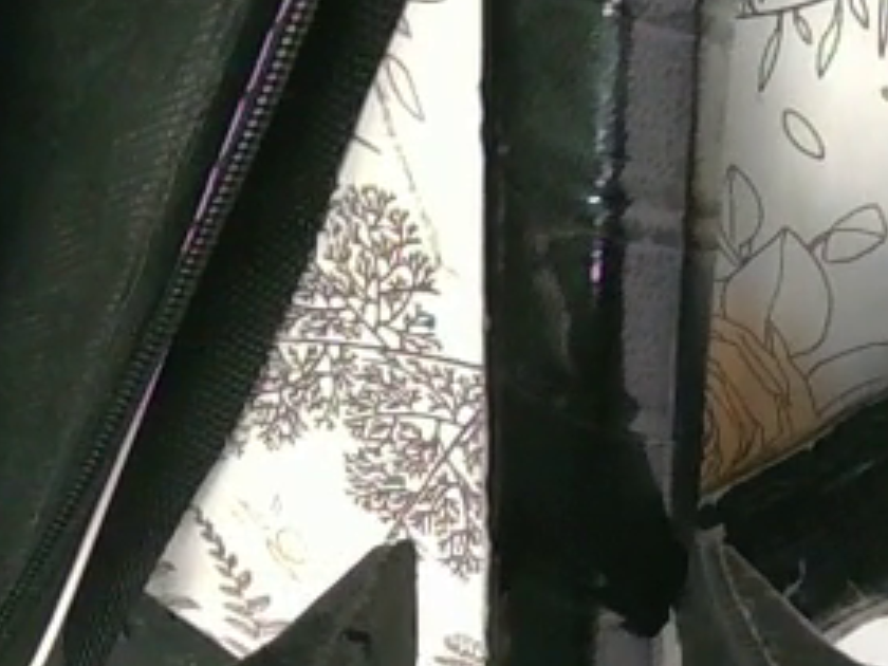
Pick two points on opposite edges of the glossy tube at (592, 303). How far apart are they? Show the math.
Actual size ≈ 2.4 cm
Edge pixels: (487, 302), (705, 306)
Size in pixels = √((705 − 487)² + (306 − 302)²) = 218 px
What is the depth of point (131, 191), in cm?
16.9
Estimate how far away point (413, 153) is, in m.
0.189
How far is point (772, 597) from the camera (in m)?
0.121
